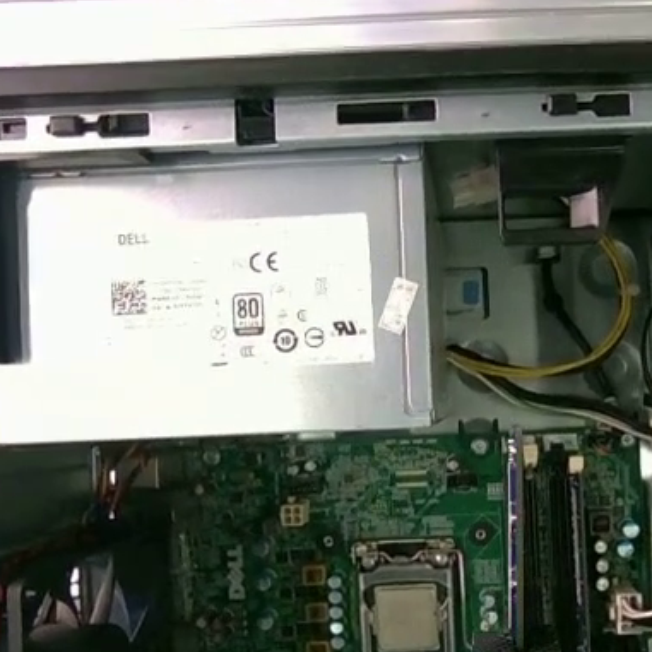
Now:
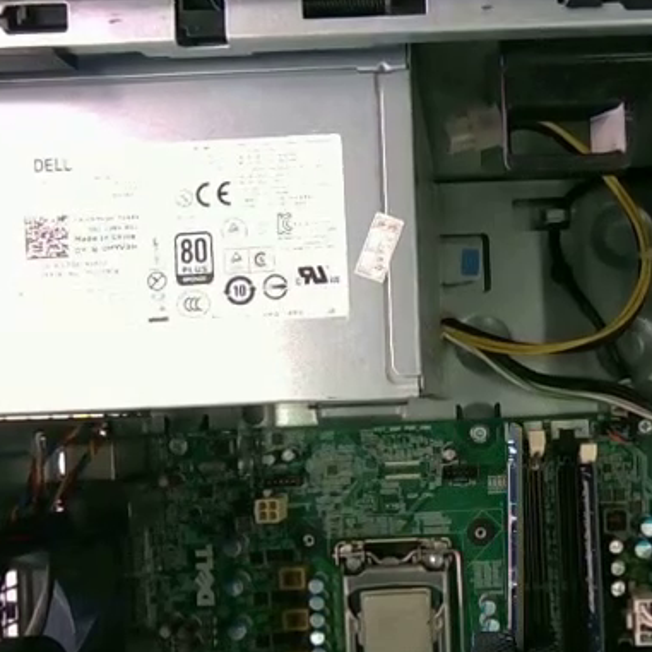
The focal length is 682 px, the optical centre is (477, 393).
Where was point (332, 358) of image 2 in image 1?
[360, 395]
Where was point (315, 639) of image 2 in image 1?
[334, 628]
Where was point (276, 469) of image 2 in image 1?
[299, 478]
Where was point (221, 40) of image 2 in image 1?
[272, 141]
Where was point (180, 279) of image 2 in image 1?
[237, 331]
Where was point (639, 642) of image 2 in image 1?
[620, 631]
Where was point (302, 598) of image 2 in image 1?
[321, 592]
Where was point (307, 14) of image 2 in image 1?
[340, 120]
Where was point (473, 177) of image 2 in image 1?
[473, 216]
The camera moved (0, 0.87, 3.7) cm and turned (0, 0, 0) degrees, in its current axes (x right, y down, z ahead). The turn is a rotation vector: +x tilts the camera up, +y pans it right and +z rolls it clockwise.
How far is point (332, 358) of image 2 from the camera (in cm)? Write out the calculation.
Match in image 1: (360, 395)
Lens distortion: small
Without the rotation = (360, 395) rotated by (0, 0, 0) degrees = (360, 395)
Shift in y = 395 - 358 = 37 px
Pixels from centre = 395 - 393 = 2 px
Depth = (focal length * move down - pixels from centre * move ahead) / shift = (682 * 0.87 - 2 * 3.7) / 37 = (593.34 - 7.4) / 37 = 585.94 / 37 = 15.8 cm
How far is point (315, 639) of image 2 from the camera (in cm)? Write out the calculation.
Match in image 1: (334, 628)
Lens distortion: small
Without the rotation = (334, 628) rotated by (0, 0, 0) degrees = (334, 628)
Shift in x = 334 - 315 = 19 px
Pixels from centre = 334 - 477 = -143 px
Depth = (focal length * move right - pixels from centre * move ahead) / shift = (682 * 0 - (-143) * 3.7) / 19 = (0 - (-529.1)) / 19 = 529.1 / 19 = 27.8 cm
